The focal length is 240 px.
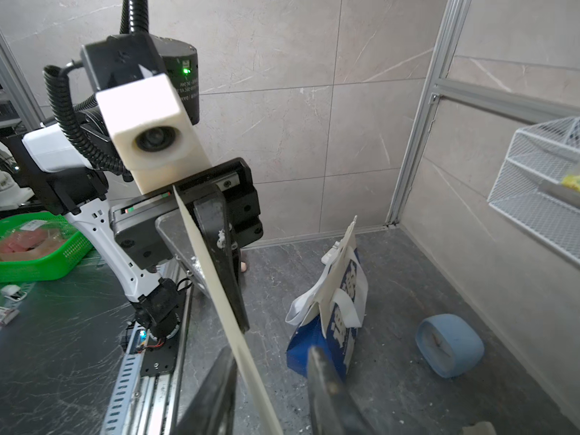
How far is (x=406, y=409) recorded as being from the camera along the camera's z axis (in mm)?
463

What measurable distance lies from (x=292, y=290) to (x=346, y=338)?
239mm

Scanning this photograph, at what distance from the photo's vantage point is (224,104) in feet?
2.07

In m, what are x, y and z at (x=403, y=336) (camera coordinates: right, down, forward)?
(0.256, 0.252, 0.572)

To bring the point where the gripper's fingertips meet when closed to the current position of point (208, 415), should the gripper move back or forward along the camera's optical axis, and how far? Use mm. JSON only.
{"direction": "back", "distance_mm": 35}

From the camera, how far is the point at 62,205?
0.38 meters

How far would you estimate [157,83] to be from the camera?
0.09 meters

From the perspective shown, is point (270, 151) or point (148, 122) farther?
point (270, 151)

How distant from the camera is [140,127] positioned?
96 mm

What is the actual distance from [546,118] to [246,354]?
62.8 cm

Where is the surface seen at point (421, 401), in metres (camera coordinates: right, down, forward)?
(0.245, 0.323, 0.473)

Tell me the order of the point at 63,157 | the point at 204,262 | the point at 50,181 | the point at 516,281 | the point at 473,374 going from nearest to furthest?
the point at 204,262 < the point at 63,157 < the point at 50,181 < the point at 473,374 < the point at 516,281

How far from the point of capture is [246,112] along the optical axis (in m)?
0.65

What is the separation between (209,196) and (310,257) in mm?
625

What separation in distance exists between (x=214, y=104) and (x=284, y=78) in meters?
0.19

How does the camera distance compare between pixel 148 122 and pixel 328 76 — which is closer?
pixel 148 122

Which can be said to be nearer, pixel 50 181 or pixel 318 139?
pixel 50 181

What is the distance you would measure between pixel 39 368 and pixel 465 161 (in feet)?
3.57

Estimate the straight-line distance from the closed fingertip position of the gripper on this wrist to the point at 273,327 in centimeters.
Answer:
52.2

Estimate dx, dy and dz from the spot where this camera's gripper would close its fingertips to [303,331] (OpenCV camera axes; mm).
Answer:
(27, 133, 327)

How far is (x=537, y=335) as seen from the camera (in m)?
0.53

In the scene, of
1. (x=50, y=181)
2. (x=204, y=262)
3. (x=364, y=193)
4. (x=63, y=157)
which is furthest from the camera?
(x=364, y=193)

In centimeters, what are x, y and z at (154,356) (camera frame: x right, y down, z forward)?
(-29.6, 28.0, 51.0)

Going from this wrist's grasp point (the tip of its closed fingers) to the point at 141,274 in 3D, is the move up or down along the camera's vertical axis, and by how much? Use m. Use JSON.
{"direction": "down", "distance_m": 0.055}

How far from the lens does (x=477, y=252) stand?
0.64 metres

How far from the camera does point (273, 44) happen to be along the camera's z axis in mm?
583

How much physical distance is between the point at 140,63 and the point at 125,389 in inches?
23.41
